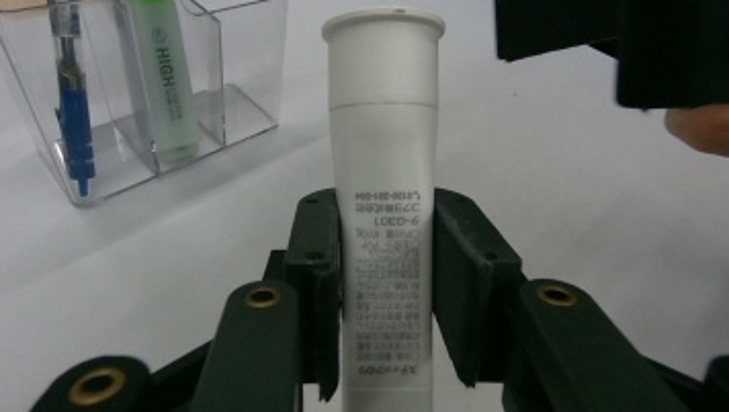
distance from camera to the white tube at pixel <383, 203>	8 cm
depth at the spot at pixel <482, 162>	30 cm
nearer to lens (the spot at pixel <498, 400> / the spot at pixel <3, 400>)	The spot at pixel <3, 400>
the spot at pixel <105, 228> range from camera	21 cm
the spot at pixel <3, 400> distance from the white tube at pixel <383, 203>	17 cm
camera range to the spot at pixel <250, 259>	21 cm
